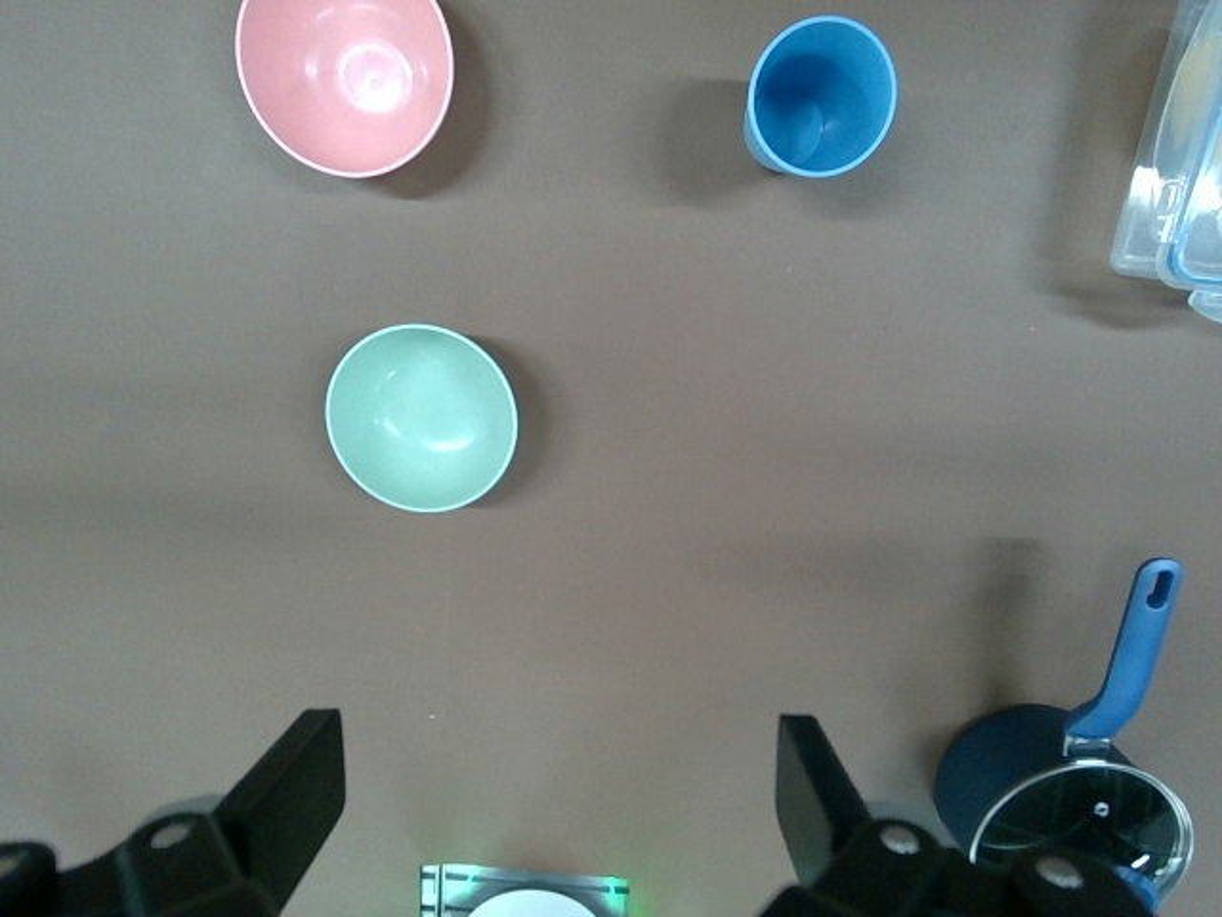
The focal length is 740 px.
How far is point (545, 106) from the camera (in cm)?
51.3
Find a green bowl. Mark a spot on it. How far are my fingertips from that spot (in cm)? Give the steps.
Where the fingertips would meet: at (567, 730), depth ≈ 16.4 cm
Green bowl: at (419, 417), depth ≈ 57.1 cm
Forward = object depth - fingertip depth = 57.1 - 16.4 = 40.7 cm
Right of the fingertips ≈ -14.1 cm
Down from the fingertips ≈ -9.4 cm
Total distance = sqrt(forward^2 + right^2 + down^2) = sqrt(40.7^2 + (-14.1)^2 + (-9.4)^2) = 44.1 cm
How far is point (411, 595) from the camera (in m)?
0.619
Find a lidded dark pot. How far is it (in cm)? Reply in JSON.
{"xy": [1068, 810], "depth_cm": 57.6}
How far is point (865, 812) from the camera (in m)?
0.116
